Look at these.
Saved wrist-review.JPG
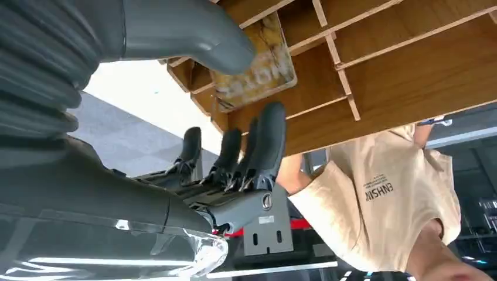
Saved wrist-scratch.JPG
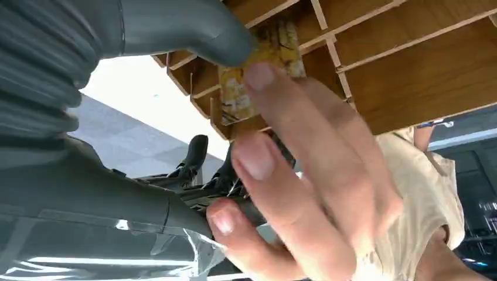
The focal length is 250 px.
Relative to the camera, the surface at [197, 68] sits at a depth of 18.4 centimeters.
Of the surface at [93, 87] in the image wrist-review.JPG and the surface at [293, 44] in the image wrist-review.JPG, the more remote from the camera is the surface at [93, 87] in the image wrist-review.JPG.
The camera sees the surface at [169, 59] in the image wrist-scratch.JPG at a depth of 16.8 centimeters.
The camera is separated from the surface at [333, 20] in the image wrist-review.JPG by 13.9 centimeters.
